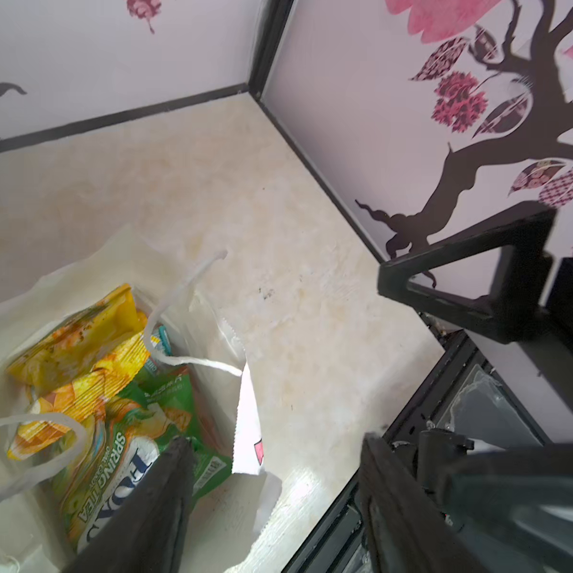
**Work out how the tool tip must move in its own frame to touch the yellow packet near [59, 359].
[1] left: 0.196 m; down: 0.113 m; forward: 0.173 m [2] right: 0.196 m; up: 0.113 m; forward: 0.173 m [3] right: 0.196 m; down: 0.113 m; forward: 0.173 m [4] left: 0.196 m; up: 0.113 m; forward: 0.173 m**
[1] left: 0.196 m; down: 0.113 m; forward: 0.173 m

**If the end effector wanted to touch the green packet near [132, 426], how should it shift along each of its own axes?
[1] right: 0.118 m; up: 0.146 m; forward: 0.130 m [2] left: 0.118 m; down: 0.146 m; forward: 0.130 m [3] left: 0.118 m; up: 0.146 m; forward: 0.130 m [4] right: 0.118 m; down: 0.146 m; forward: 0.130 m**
[2] left: 0.118 m; down: 0.146 m; forward: 0.130 m

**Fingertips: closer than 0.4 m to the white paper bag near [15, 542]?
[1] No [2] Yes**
[2] Yes

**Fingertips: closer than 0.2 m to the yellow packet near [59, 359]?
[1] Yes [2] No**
[2] No

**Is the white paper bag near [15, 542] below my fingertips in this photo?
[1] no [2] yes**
[2] yes

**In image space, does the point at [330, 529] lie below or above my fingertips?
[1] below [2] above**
[1] below

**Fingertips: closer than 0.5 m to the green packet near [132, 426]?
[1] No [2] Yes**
[2] Yes

